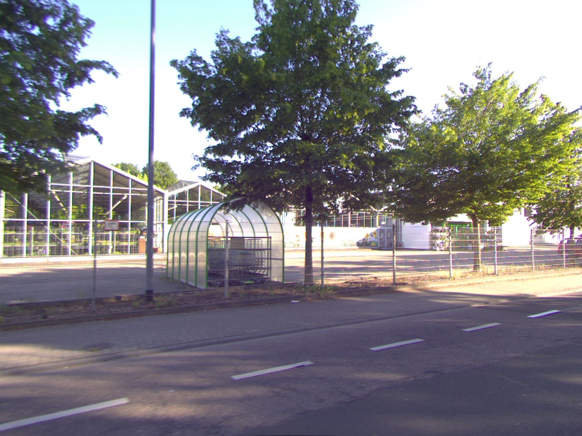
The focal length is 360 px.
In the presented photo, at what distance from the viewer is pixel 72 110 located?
755cm

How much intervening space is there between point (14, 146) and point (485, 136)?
44.7ft

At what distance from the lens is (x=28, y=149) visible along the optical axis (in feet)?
23.9

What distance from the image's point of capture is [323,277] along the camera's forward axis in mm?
10661

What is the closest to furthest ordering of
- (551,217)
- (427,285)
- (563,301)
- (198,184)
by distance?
(563,301), (427,285), (551,217), (198,184)

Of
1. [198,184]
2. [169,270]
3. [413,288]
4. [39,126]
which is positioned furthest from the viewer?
[198,184]

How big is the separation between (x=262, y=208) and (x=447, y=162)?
6.34 meters

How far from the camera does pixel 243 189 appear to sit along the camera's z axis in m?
10.1

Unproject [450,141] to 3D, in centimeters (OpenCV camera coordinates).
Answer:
(488, -225, 1088)

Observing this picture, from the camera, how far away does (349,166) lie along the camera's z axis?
896 centimetres

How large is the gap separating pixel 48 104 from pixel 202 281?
4.89 m

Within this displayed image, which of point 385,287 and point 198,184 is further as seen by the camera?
point 198,184

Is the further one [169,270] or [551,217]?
[551,217]

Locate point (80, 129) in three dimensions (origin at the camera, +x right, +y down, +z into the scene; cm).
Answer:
(-470, -189, 807)

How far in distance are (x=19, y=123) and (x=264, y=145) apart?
5790 millimetres

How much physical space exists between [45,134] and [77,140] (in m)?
1.70

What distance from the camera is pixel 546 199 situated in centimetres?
1791

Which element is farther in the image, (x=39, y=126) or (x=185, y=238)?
(x=185, y=238)

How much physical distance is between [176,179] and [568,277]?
1030 inches

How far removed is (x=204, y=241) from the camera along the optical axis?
370 inches

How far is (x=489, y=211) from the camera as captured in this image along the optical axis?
11.6 metres

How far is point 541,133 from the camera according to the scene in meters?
11.6

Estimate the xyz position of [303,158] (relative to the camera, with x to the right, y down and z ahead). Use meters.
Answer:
(0.30, -1.38, 8.63)
